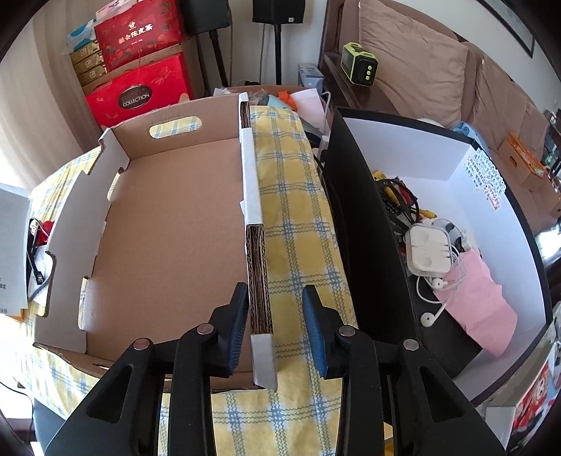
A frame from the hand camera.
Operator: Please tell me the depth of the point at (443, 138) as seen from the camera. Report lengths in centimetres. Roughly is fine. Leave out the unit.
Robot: 24
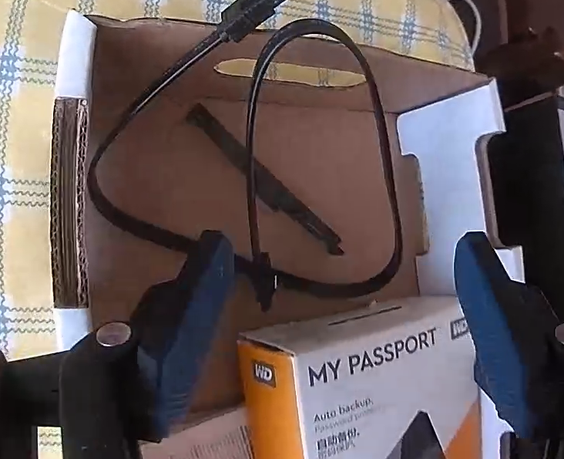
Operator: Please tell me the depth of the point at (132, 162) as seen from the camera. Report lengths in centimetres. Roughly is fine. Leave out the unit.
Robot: 18
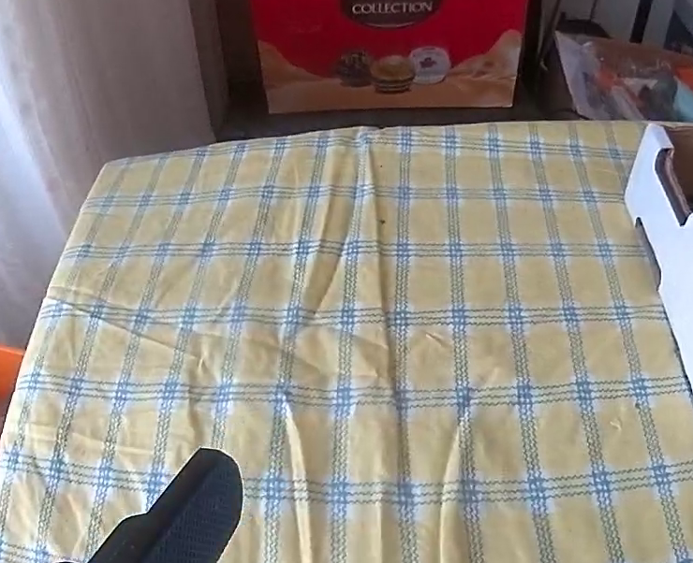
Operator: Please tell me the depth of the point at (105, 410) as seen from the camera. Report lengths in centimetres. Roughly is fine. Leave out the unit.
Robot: 27
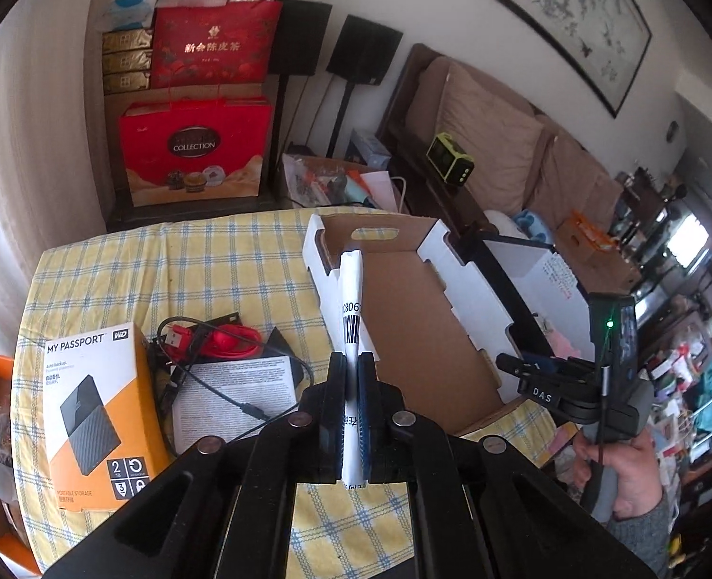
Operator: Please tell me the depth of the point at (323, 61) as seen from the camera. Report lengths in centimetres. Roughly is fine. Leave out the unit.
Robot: 75
